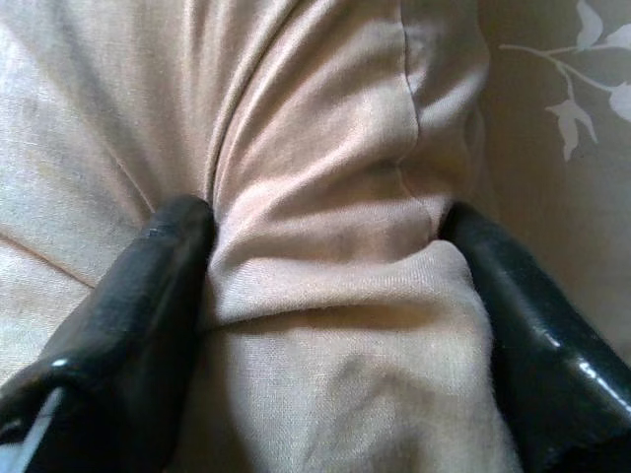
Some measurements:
Query: Guess how far point x=105, y=307 is from the lens. Answer in inches.
Result: 2.3 inches
Query: ok so point x=565, y=100 and point x=234, y=457, which one is further away from the camera in this shot
Result: Point x=565, y=100
Query: What's the distance from my viewpoint to point x=367, y=255? Answer in inches.
Result: 3.1 inches
Query: distance from camera to point x=41, y=45? Answer in inches.
Result: 3.4 inches
Query: How far off is point x=464, y=323 from point x=105, y=307? Answer in inches.
Result: 2.2 inches
Query: What is the depth value of point x=464, y=323? Answer in inches.
Result: 2.6 inches
